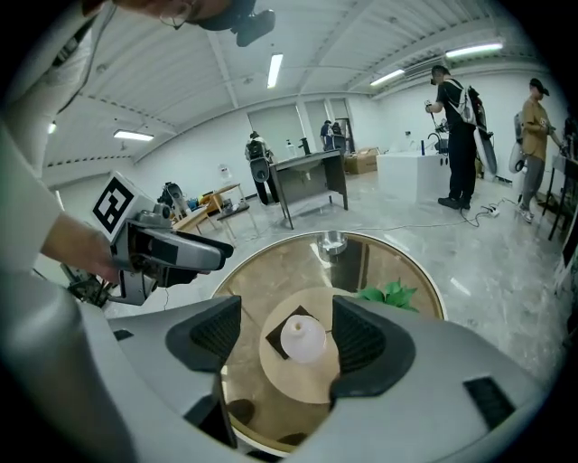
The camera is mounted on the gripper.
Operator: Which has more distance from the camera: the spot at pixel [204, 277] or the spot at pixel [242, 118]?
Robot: the spot at pixel [242, 118]
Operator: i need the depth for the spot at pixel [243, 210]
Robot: 1.48 metres
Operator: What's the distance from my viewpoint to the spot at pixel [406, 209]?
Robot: 1.25 metres
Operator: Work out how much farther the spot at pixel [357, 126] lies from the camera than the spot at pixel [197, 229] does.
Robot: 1.11 metres
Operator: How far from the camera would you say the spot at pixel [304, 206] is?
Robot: 2.18 metres
